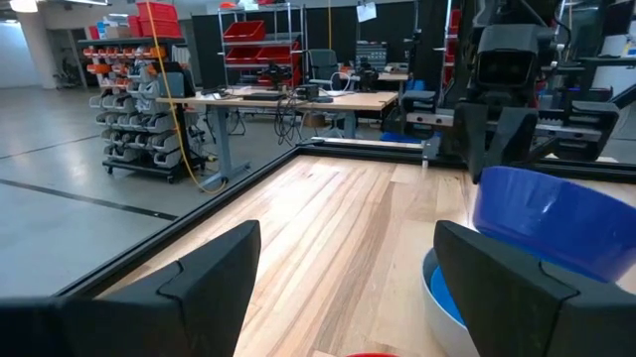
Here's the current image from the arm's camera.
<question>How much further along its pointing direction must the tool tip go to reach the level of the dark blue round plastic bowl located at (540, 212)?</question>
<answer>3.7 inches</answer>
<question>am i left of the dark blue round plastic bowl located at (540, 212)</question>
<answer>Yes</answer>
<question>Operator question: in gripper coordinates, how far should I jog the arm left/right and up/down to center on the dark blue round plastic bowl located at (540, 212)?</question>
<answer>5.2 inches to the right and 1.4 inches down</answer>
